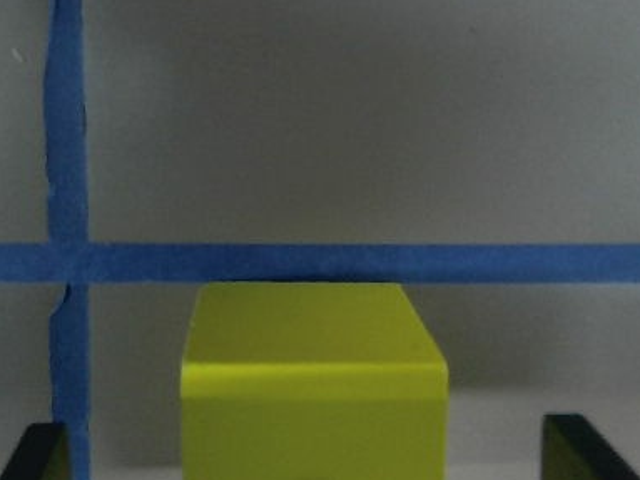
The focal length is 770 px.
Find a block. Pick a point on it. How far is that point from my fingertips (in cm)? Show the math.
Where the fingertips would meet: at (300, 435), depth ≈ 16.0 cm
Block: at (314, 382), depth ≈ 14.1 cm
Ahead = object depth - fingertip depth = 14.1 - 16.0 = -1.9 cm
Right of the fingertips ≈ 0.1 cm
Down from the fingertips ≈ -1.7 cm
Total distance = sqrt(ahead^2 + right^2 + down^2) = sqrt((-1.9)^2 + 0.1^2 + (-1.7)^2) = 2.6 cm
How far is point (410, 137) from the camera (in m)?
0.18
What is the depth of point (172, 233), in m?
0.19
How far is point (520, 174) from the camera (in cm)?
18.6
